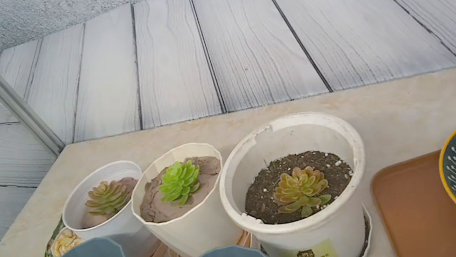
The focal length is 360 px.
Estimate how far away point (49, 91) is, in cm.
86.6
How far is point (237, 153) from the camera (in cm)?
44.1
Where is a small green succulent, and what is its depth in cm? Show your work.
Location: (180, 183)
Edges: (174, 201), (189, 160)
Span in pixels = √((189 − 174)² + (201 − 160)²) = 44 px
Real span ≈ 5.4 cm
Depth = focal length × real span ÷ span in pixels = 360 × 5.4 ÷ 44 = 44.2 cm
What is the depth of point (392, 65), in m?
0.647
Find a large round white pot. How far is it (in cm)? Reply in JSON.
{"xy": [312, 247], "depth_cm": 38.5}
